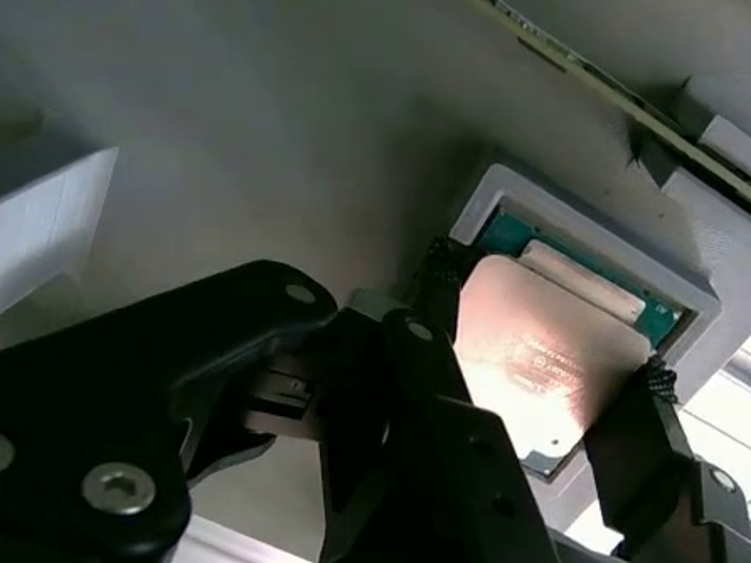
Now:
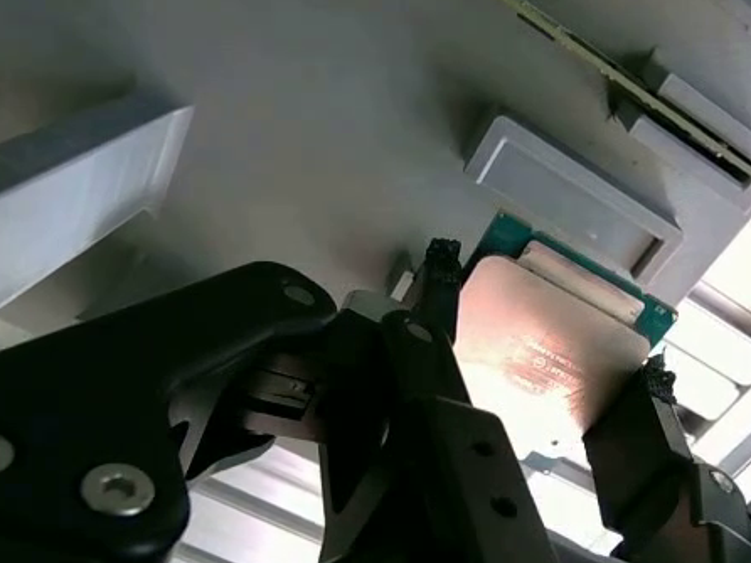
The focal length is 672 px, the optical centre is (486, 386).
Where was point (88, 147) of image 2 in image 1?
out of view
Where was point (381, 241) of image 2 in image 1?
hidden
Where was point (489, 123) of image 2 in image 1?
[482, 172]
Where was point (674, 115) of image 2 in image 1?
[718, 167]
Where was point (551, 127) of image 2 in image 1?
[558, 173]
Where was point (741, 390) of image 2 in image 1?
out of view
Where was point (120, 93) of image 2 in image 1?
[25, 132]
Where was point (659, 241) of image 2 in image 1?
[691, 313]
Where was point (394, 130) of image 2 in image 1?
[365, 177]
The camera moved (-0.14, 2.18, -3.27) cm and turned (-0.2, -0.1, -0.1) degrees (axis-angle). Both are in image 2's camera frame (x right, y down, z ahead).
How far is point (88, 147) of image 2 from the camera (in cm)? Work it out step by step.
Match in image 1: out of view, so can't triangulate
Depth ~ 13.5 cm
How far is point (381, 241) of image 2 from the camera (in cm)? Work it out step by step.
Match in image 1: hidden, so can't triangulate
Depth ~ 18.9 cm
